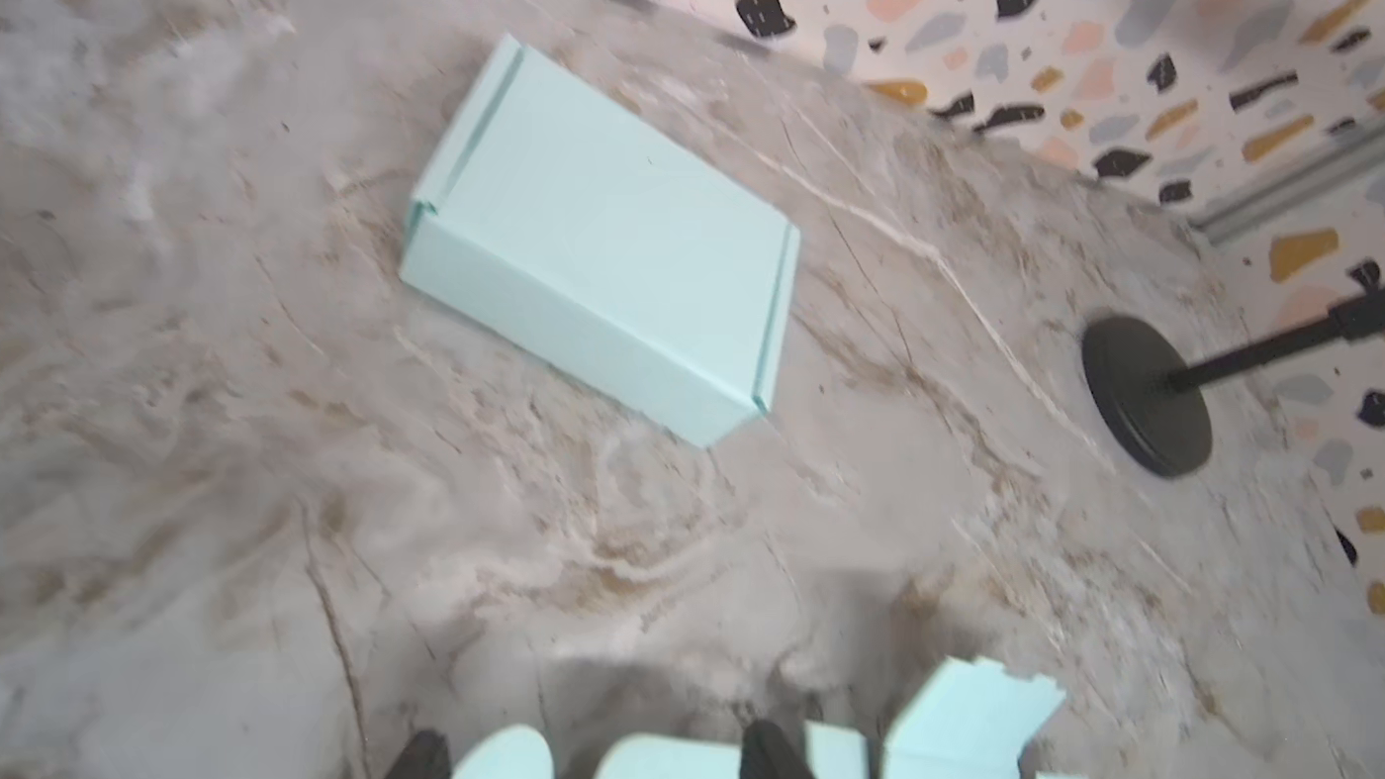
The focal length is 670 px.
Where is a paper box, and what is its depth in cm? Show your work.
Pixel: (583, 237)
Edges: (437, 148), (781, 342)
Size in the image = √((781 - 437)² + (342 - 148)²) = 395 px
Physical size ≈ 15.8 cm
Distance from the camera = focal length · physical size / size in the image = 670 · 15.8 / 395 = 26.8 cm
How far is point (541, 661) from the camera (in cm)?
24.1
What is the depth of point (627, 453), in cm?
28.6
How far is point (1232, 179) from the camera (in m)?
0.646
